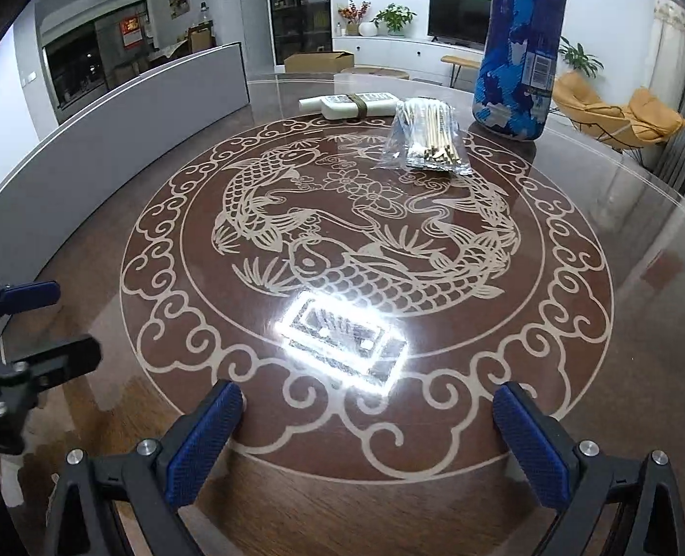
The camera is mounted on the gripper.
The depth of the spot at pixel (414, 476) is 8.9 cm.
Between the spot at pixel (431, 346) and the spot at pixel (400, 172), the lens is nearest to the spot at pixel (431, 346).
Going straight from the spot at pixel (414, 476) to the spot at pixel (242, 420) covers 7.1 cm.
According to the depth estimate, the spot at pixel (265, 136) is 28.0 cm from the camera.
